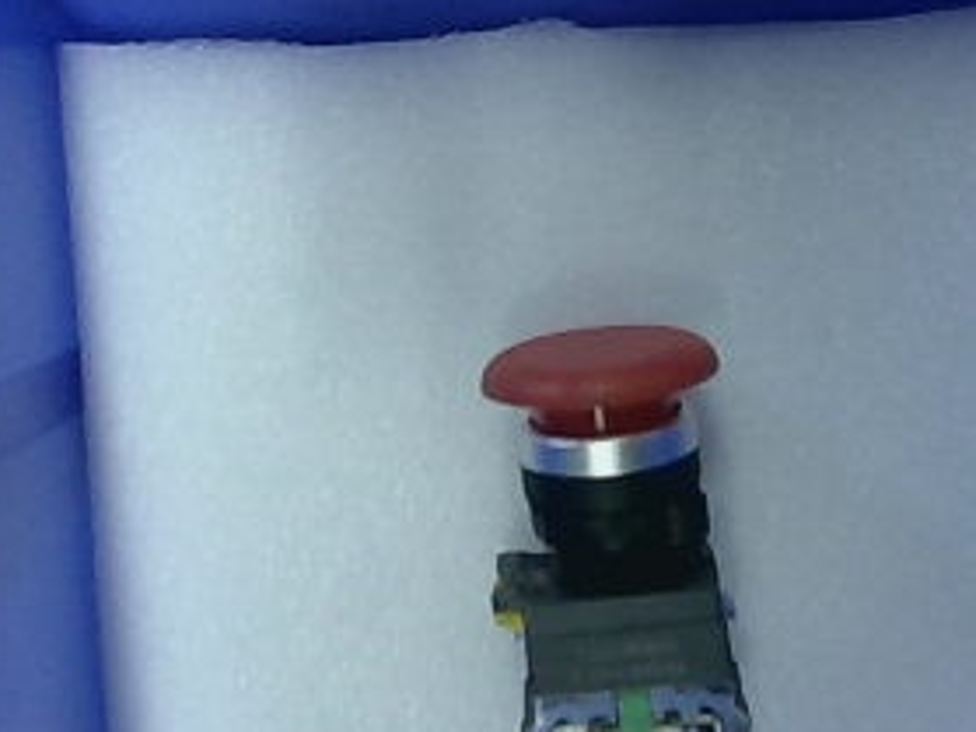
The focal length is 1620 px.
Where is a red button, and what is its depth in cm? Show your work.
Position in the image: (585, 383)
Edge pixels: (481, 381), (697, 381)
Span in pixels = 697 − 481 = 216 px
Real span ≈ 3.4 cm
Distance from the camera = focal length × real span / span in pixels = 1620 × 3.4 / 216 = 25.5 cm
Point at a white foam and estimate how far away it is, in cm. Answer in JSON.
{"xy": [323, 232], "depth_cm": 28.2}
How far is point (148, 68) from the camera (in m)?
0.279
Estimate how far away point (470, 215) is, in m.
0.281
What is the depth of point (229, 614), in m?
0.289
